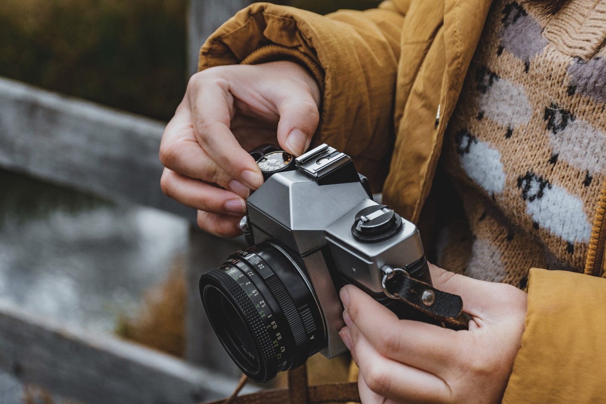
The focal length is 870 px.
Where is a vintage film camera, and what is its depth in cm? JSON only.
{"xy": [314, 264], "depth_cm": 43.5}
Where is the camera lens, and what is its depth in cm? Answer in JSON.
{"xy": [263, 310], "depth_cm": 43.1}
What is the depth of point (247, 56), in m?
0.547
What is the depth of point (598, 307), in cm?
37.9
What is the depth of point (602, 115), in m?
0.405
